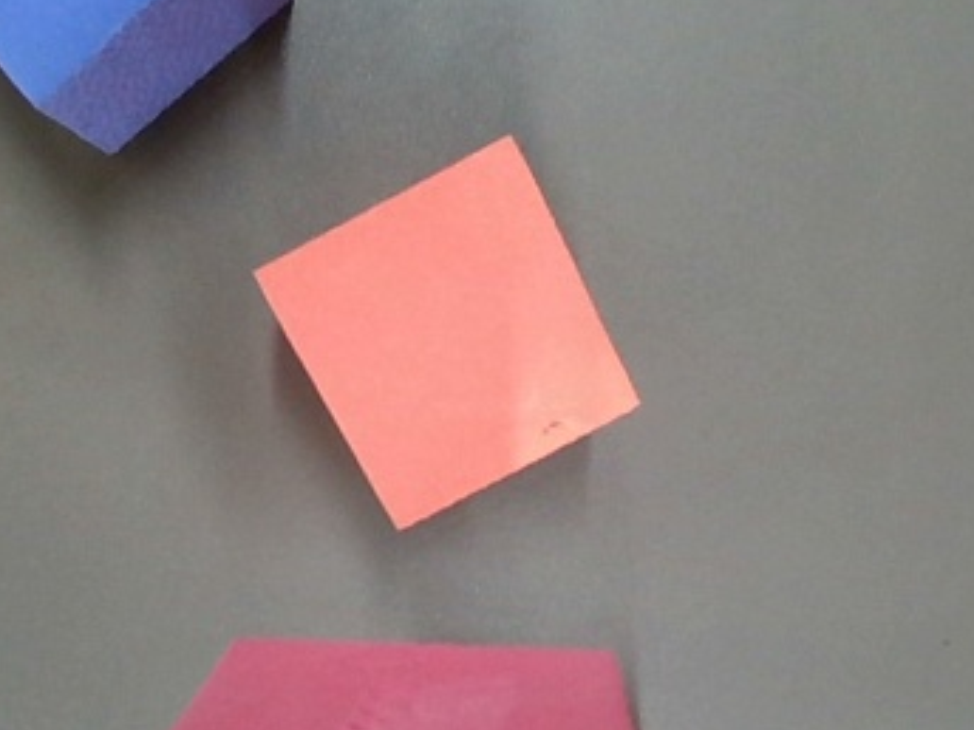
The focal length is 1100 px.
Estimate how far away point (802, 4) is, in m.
0.279
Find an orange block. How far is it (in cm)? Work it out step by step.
Pixel: (448, 335)
Edges: (383, 205), (521, 465)
Span in the image = √((521 - 383)² + (465 - 205)²) = 294 px
True span ≈ 6.1 cm
Depth = focal length · true span / span in the image = 1100 · 6.1 / 294 = 22.8 cm
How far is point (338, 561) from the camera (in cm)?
29.4
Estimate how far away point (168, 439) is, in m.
0.286
